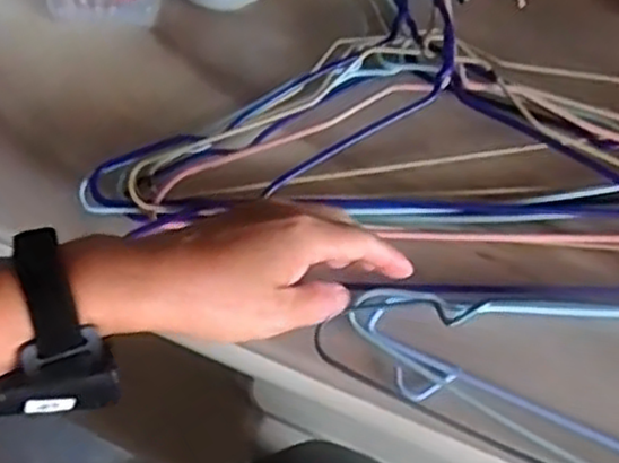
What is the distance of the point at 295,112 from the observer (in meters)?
0.575

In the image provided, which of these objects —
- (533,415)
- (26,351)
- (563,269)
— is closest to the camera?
(26,351)

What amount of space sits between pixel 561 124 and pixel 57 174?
0.356m

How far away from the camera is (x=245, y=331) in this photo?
0.385 meters

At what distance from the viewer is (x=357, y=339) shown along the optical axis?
0.500 metres

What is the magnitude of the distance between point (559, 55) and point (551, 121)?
0.083m

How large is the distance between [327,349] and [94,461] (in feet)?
1.766

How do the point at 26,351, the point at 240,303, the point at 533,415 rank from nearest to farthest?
the point at 26,351 → the point at 240,303 → the point at 533,415

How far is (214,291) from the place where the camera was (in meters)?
0.376

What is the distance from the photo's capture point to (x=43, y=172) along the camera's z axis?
581 mm

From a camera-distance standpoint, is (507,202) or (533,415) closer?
(533,415)

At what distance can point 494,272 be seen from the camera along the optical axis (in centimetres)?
54.5

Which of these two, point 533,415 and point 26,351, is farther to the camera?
point 533,415

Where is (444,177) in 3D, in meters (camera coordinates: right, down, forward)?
(0.090, -0.037, 0.571)

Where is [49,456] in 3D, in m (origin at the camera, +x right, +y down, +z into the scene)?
(-0.301, 0.261, 0.938)

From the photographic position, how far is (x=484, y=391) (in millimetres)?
492

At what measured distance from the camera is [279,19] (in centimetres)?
65.0

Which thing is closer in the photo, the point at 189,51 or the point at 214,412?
the point at 189,51

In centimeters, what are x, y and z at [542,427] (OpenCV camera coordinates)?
(12.7, 10.8, 48.6)

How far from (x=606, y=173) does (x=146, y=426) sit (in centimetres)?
63.0

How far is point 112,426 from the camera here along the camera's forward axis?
3.232 ft

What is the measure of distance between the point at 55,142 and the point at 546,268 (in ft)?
1.148
